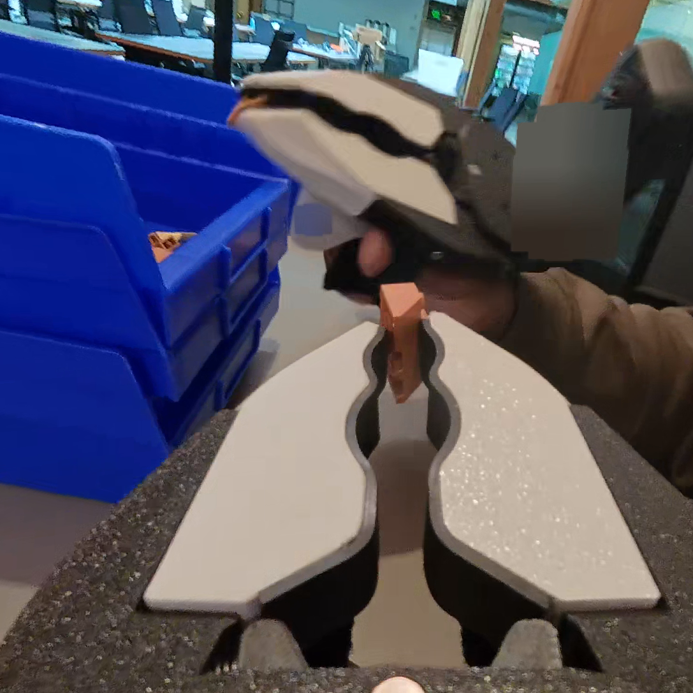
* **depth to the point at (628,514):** 6.9cm
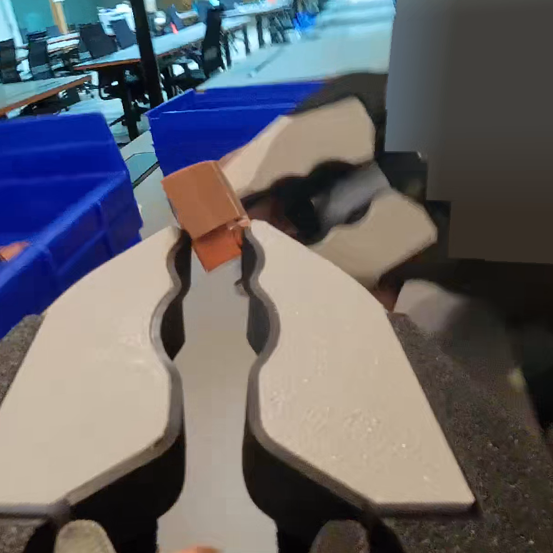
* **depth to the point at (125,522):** 7.0cm
